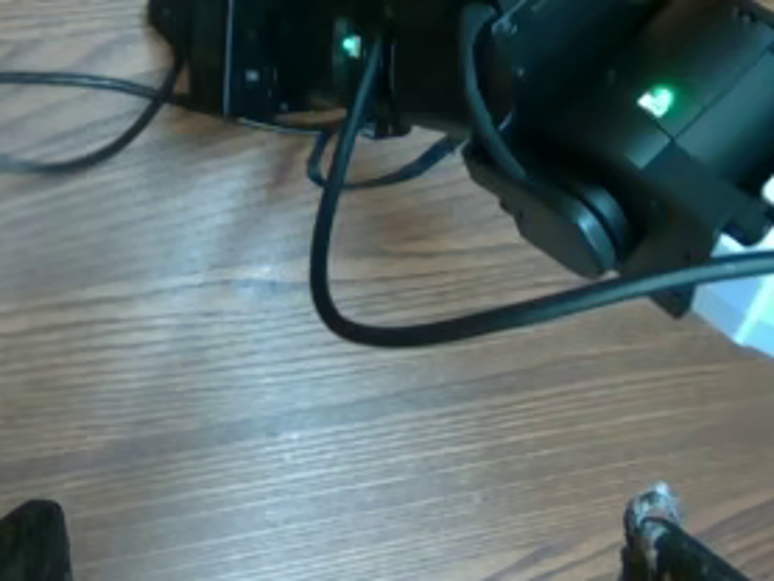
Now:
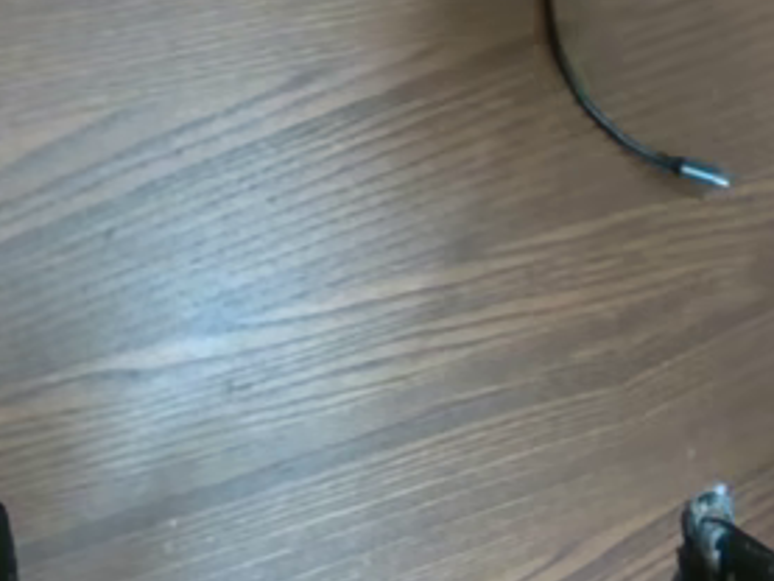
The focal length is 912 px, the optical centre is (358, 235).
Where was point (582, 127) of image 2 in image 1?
hidden
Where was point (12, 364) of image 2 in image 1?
[158, 260]
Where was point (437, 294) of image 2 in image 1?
hidden
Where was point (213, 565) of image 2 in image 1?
[328, 481]
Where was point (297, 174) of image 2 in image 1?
hidden
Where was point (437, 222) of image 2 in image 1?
hidden
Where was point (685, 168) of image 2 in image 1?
out of view
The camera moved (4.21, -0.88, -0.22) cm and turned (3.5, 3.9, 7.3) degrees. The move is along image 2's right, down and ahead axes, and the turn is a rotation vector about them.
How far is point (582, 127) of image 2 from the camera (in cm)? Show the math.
In image 1: hidden, so can't triangulate
Estimated depth ~ 53.1 cm
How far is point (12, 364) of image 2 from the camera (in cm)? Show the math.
In image 1: (158, 260)
Lens distortion: small
Corrected for the turn = (158, 260) rotated by (-3.5, -3.9, -7.3) degrees = (99, 347)
Shift in x = 99 - 12 = 87 px
Pixels from centre = 99 - 358 = -259 px
Depth = (focal length * move right - pixels from centre * move ahead) / shift = (912 * 4.21 - (-259) * (-0.22)) / 87 = (3839.52 - 56.98) / 87 = 3782.54 / 87 = 43.5 cm
